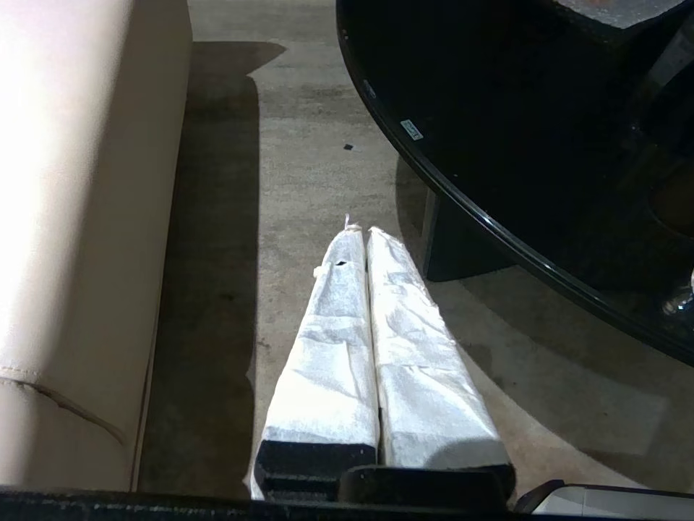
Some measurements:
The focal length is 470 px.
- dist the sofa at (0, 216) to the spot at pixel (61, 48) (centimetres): 20
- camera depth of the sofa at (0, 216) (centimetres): 34
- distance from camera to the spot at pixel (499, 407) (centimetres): 73
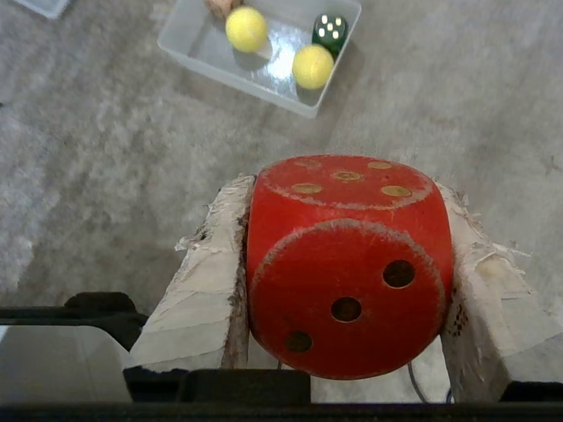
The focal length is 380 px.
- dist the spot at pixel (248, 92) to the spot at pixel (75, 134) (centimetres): 30
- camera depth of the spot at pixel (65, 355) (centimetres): 36
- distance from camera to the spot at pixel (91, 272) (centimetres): 64
